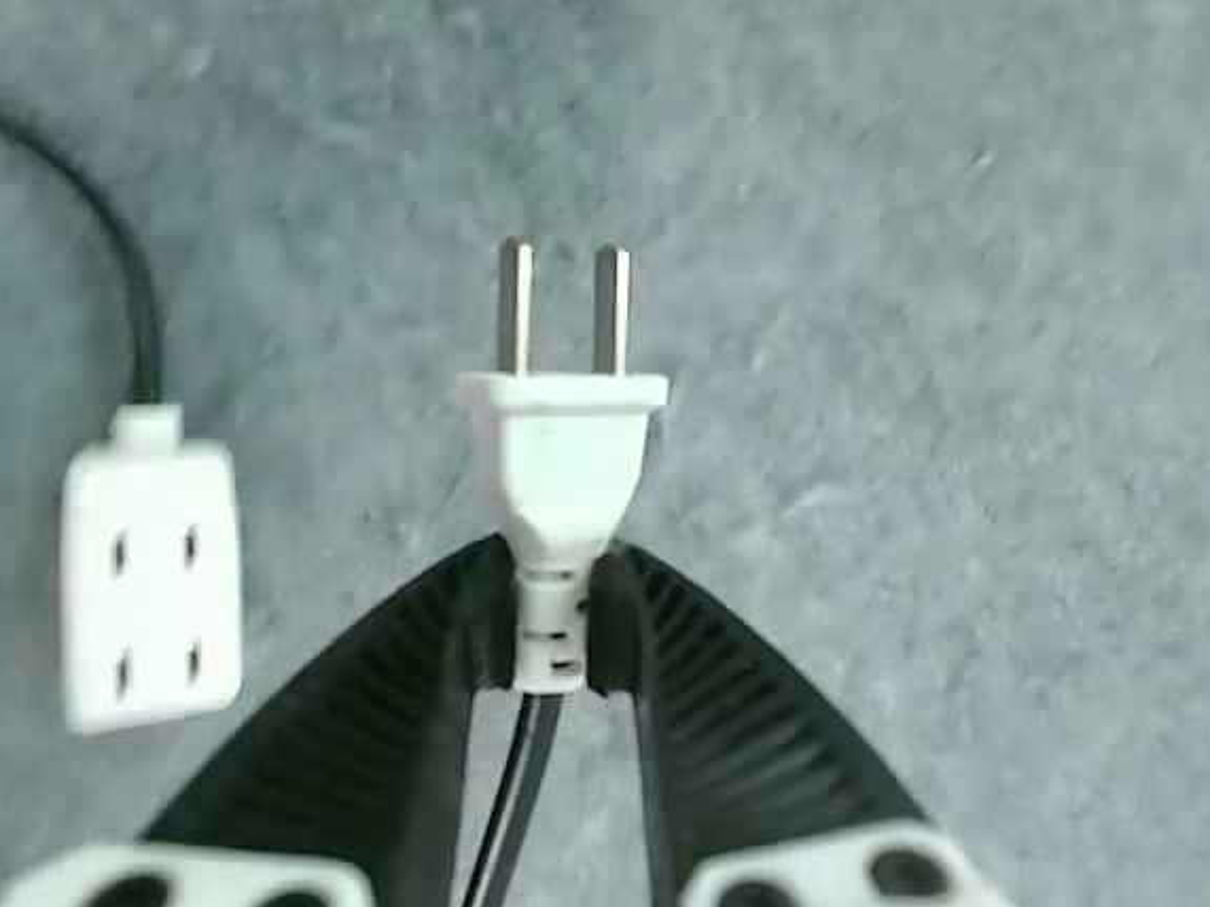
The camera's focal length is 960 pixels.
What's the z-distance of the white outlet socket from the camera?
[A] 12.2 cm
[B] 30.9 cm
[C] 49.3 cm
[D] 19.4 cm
D
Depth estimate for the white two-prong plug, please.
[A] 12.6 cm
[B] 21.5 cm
A
